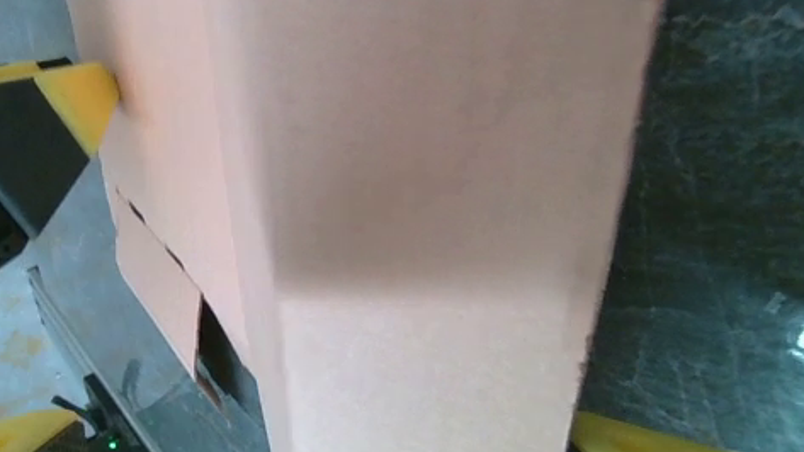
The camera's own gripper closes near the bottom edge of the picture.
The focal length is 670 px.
- my fingertips and the paper box at (373,26): how far apart in cm?
- 6 cm
